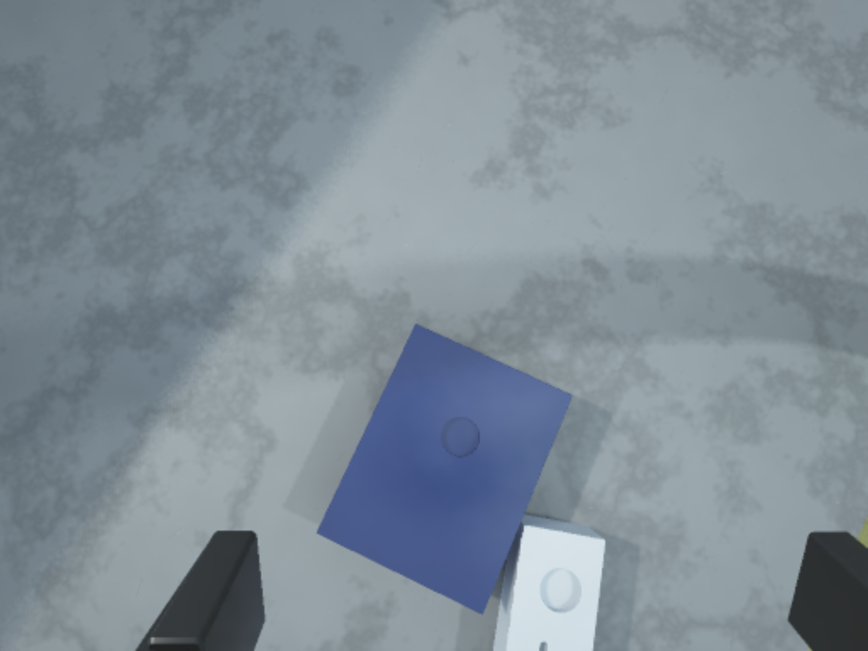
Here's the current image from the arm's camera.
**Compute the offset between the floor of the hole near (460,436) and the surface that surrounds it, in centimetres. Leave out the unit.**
0.5

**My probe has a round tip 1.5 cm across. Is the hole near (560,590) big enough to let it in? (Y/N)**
Y

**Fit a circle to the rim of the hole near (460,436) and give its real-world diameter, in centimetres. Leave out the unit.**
2.9

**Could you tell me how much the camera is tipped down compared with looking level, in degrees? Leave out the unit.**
80

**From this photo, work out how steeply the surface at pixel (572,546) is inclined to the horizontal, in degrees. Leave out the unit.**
0

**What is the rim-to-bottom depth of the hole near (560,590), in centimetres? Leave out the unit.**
0.7

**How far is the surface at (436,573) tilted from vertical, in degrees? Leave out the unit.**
90

